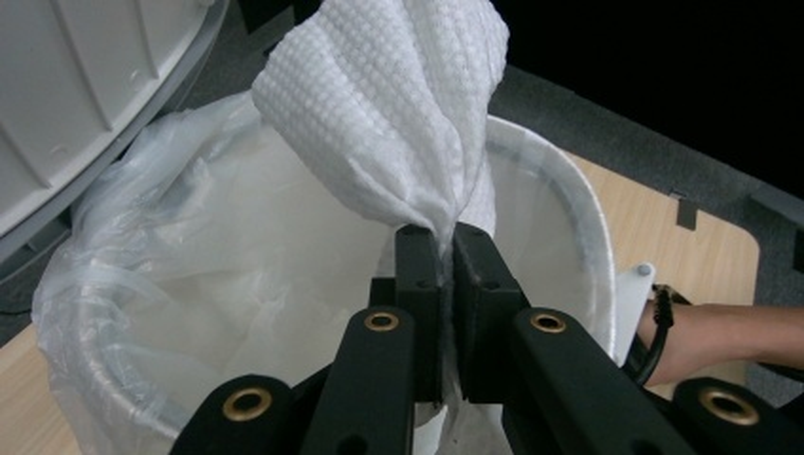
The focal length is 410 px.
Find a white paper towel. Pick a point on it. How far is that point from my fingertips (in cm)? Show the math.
Where the fingertips would meet: at (437, 255), depth ≈ 11.4 cm
White paper towel: at (372, 90), depth ≈ 12.0 cm
Ahead = object depth - fingertip depth = 12.0 - 11.4 = 0.6 cm
Right of the fingertips ≈ -1.8 cm
Down from the fingertips ≈ -4.8 cm
Total distance = √(ahead² + right² + down²) = √(0.6² + (-1.8)² + (-4.8)²) = 5.2 cm
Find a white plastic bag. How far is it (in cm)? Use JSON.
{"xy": [201, 289], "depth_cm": 21.4}
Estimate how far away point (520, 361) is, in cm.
6.7
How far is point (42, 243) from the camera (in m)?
0.150
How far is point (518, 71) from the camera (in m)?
1.645
